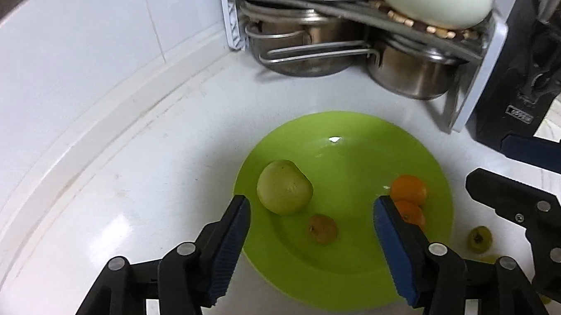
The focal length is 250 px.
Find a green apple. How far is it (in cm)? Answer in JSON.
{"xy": [283, 189], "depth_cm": 21.0}
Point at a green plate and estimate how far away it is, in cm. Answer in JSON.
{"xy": [350, 155], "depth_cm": 28.4}
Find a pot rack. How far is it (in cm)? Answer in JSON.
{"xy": [481, 53], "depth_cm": 22.6}
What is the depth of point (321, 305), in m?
0.17
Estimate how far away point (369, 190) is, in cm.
25.5
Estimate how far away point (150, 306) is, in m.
0.16
